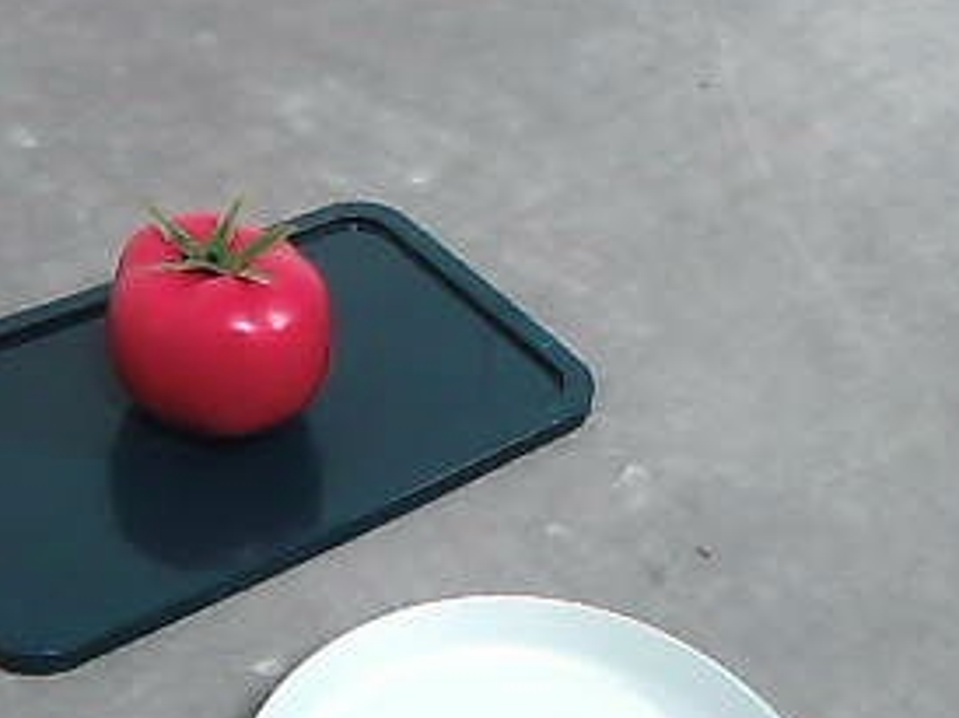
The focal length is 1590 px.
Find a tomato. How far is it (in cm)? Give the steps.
Pixel: (218, 309)
Edges: (199, 215), (238, 432)
Size in the image = sqrt((238 - 199)**2 + (432 - 215)**2) = 220 px
True size ~ 8.0 cm
Depth = focal length * true size / size in the image = 1590 * 8.0 / 220 = 57.8 cm
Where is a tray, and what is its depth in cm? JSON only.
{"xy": [71, 527], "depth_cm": 55.1}
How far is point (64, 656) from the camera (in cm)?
50.9
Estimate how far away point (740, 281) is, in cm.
71.4
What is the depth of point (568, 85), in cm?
81.4
